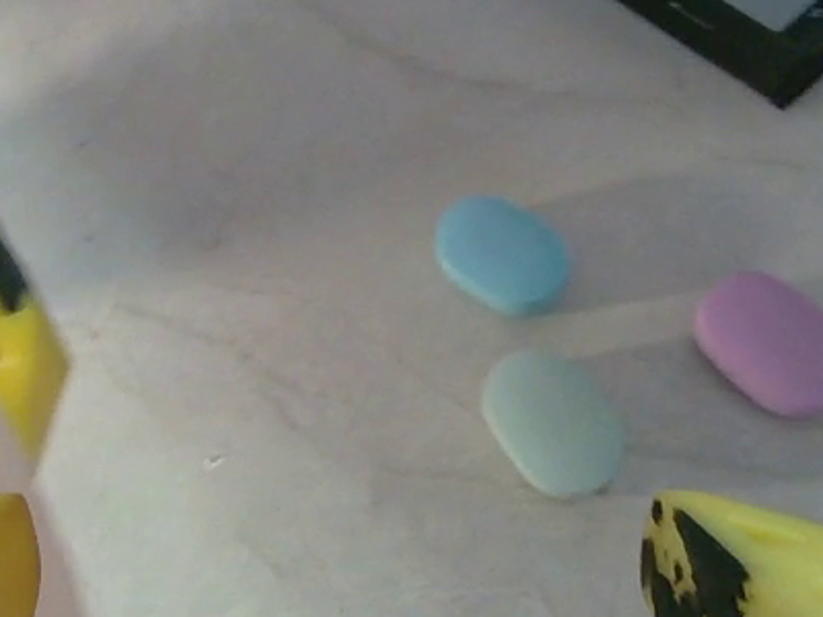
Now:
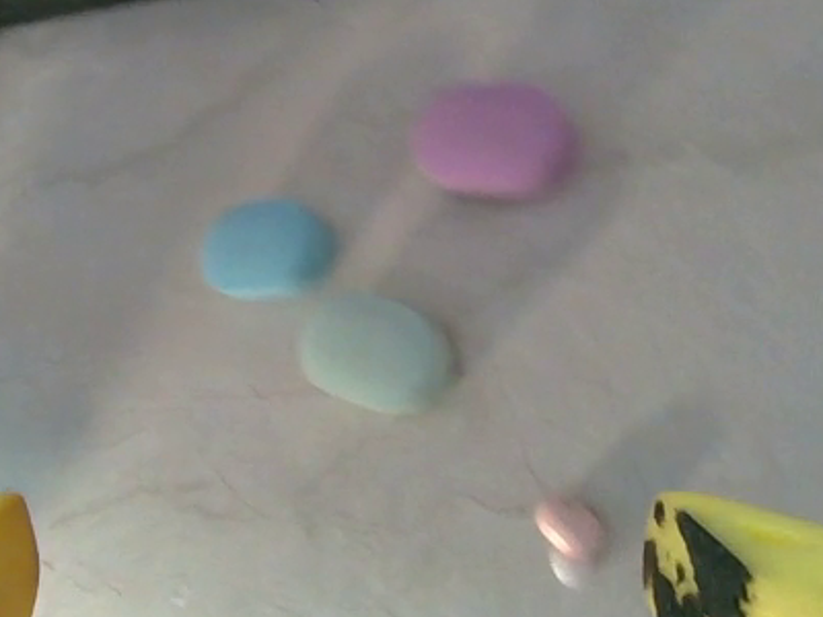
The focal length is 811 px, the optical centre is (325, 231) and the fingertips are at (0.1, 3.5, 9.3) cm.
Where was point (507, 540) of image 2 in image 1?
out of view
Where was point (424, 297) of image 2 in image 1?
[611, 407]
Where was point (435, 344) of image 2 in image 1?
[616, 465]
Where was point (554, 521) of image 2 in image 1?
out of view
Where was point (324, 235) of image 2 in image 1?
[562, 286]
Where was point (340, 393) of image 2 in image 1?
[492, 424]
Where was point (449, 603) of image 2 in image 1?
out of view
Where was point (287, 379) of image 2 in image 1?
[434, 367]
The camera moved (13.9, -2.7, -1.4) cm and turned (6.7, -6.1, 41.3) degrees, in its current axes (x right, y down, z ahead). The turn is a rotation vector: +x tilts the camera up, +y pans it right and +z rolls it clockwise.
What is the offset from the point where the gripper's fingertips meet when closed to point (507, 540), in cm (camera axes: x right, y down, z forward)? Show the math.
Same point in image 1: out of view, so can't triangulate
Depth ≈ 27.7 cm
Right of the camera = (x − centre x) × depth ÷ focal length = (507 − 325) × 27.7 ÷ 811 = 6.2 cm
Down from the camera = (y − centre y) × depth ÷ focal length = (540 − 231) × 27.7 ÷ 811 = 10.6 cm
From the fingertips = (right, down, depth) − fingertips = (6.2, 10.6, 27.7) − (0.1, 3.5, 9.3) = (6.1, 7.1, 18.4) cm
Is that point where the fingertips would close? no
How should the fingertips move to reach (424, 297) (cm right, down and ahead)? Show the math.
Same point in image 1: (611, 407)
Lens distortion: small
Corrected for the turn = (611, 407) rotated by (-6.7, 6.1, -41.3) degrees = (794, 229)
Parallax in x = 794 − 424 = 370 px
Pixels from centre = 794 − 325 = 469 px
Depth = (focal length × move right − pixels from centre × move ahead) ÷ parallax = (811 × 13.9 − 469 × (-1.4)) ÷ 370 = (11272.9 − (-656.6)) ÷ 370 = 11929.5 ÷ 370 = 32.2 cm
Right of the camera = (x − centre x) × depth ÷ focal length = (424 − 325) × 32.2 ÷ 811 = 3.9 cm
Down from the camera = (y − centre y) × depth ÷ focal length = (297 − 231) × 32.2 ÷ 811 = 2.6 cm
From the fingertips = (right, down, depth) − fingertips = (3.9, 2.6, 32.2) − (0.1, 3.5, 9.3) = (3.8, -0.9, 22.9) cm
Is that point where the fingertips would close? no
